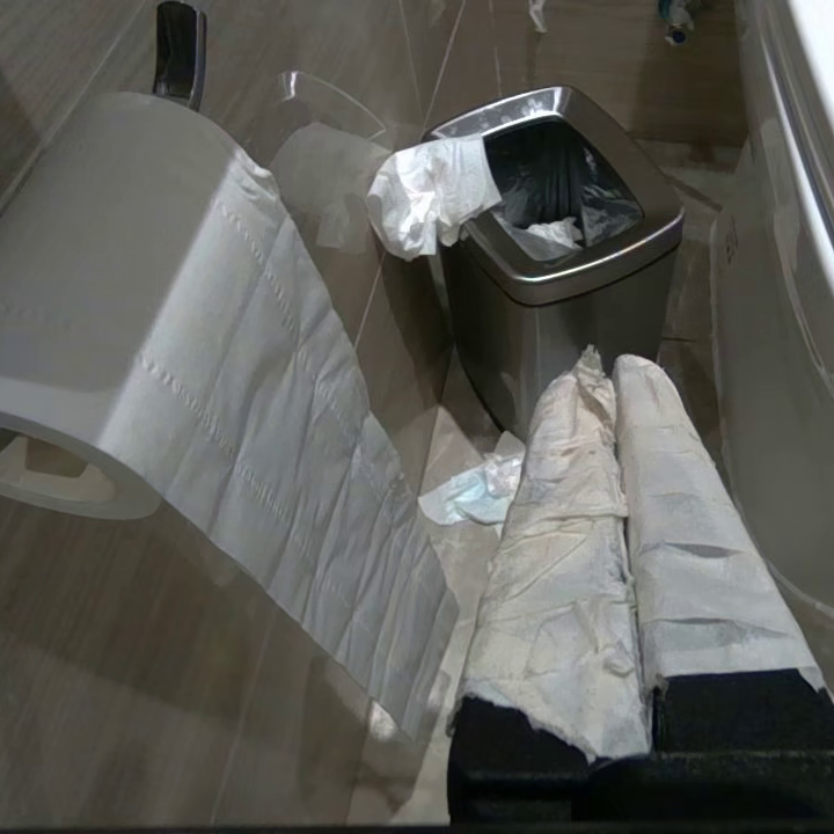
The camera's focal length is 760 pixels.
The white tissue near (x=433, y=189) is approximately 10.4 cm in width.
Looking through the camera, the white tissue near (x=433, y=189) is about 63.3 cm away.
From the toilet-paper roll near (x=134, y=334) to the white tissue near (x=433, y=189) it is 48.6 cm.
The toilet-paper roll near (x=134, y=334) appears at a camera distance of 18.1 cm.
